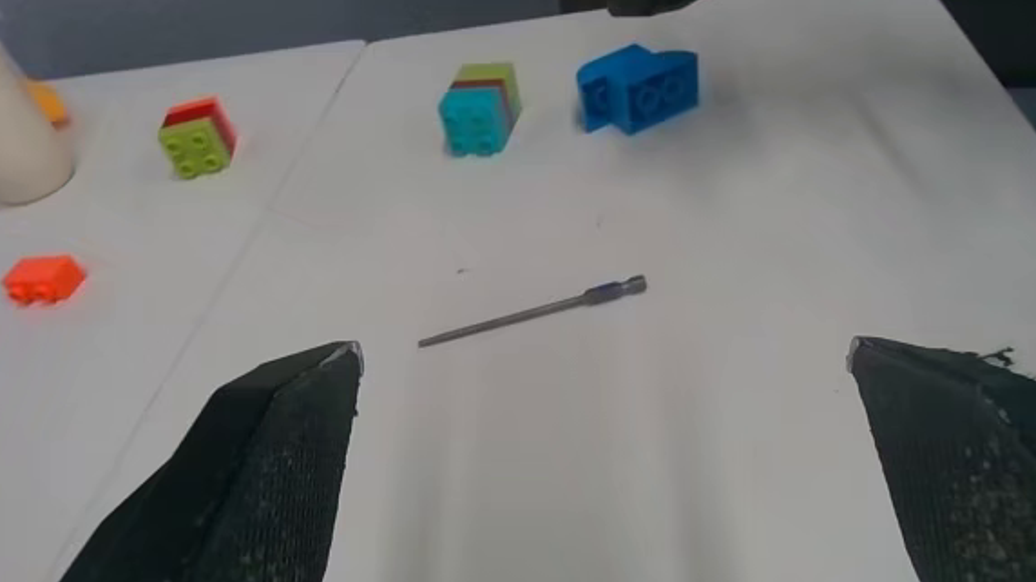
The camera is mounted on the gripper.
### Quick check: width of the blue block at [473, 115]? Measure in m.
~0.035 metres

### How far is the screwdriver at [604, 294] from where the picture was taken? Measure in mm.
~300 millimetres

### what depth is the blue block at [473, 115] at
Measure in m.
~0.387 metres

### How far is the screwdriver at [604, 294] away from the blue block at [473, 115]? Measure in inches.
~5.7 inches

